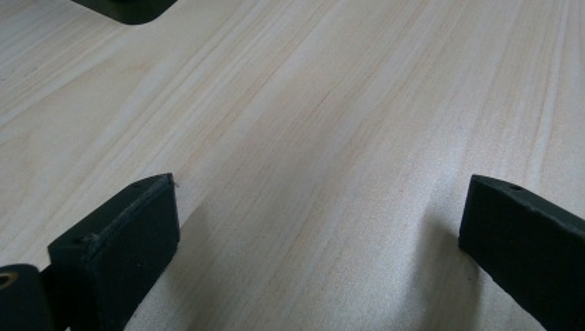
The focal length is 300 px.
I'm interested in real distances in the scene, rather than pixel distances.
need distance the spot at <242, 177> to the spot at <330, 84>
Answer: 57 mm
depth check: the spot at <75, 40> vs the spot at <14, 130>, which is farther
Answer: The spot at <75, 40>
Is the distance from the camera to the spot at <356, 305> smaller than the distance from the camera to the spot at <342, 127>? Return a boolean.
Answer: True
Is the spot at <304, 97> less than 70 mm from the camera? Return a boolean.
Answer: False
